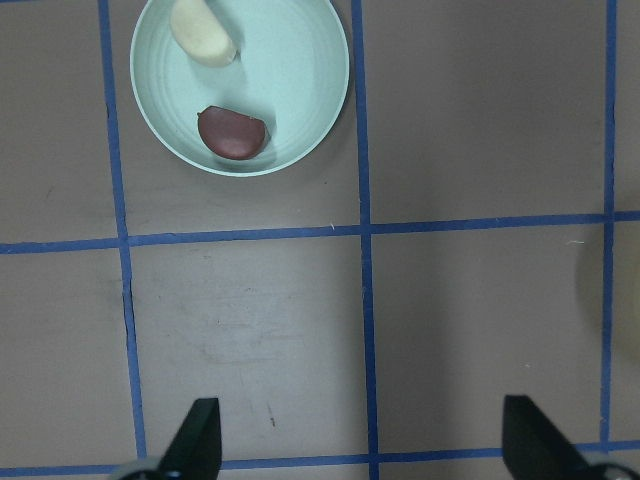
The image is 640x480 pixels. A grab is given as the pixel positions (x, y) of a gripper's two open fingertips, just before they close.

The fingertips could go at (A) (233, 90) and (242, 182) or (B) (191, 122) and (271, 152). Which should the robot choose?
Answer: B

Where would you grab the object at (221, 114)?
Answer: [[223, 166], [243, 107]]

